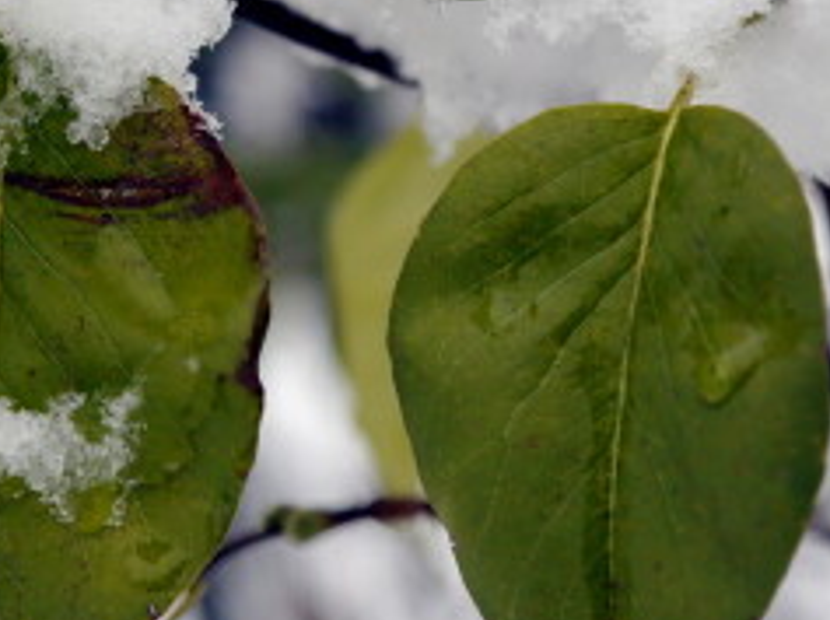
By my estimate, the dark branch at 316,523 is 296 mm from the camera.
Going straight from the dark branch at 316,523 to point 789,436 covers 92 mm.
Along the camera's viewing axis, point 590,352 is 222 mm out.
A string stretched from point 215,457 to point 8,481 would measure 16 mm.
The depth at point 789,436 is 210 mm.
